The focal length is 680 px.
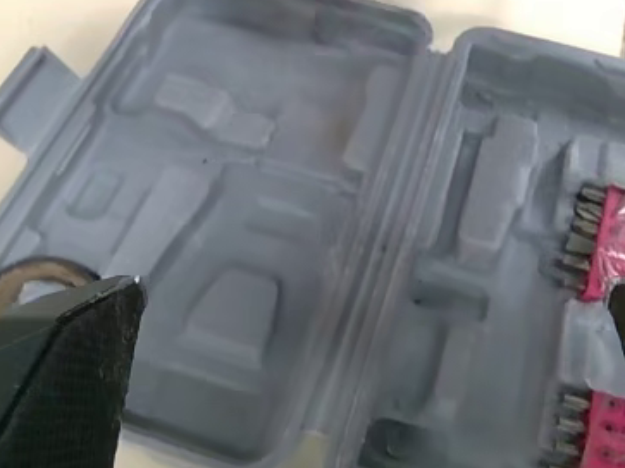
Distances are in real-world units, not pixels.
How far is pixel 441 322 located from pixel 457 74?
0.332 ft

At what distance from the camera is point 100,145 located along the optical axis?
25.5 centimetres

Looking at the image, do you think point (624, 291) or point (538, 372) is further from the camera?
point (538, 372)

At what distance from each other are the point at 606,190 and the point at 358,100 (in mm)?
100

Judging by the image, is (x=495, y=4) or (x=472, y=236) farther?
(x=495, y=4)

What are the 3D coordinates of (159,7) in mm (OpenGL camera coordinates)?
(-65, 96, -289)

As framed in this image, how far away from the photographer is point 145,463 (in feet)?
0.66

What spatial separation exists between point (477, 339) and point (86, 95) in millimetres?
168

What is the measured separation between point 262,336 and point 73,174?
0.310 feet

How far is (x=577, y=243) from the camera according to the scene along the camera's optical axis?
232 mm

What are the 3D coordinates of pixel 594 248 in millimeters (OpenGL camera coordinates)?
(97, -5, -229)

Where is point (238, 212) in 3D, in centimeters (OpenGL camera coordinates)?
(-2.6, 0.8, -24.3)

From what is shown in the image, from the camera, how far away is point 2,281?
0.723ft

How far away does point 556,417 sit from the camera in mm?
206

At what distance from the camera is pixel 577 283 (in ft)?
0.74

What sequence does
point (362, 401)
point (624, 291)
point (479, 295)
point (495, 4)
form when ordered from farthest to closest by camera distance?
point (495, 4) > point (479, 295) > point (362, 401) > point (624, 291)

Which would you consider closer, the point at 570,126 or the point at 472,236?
the point at 472,236

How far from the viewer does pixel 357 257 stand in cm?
22.5

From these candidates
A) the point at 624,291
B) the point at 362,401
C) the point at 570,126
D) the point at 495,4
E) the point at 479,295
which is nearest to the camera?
the point at 624,291

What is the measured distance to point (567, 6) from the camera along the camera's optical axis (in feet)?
1.04

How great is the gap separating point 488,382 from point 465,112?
0.353ft

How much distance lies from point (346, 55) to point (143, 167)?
0.328ft

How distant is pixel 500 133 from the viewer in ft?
0.84
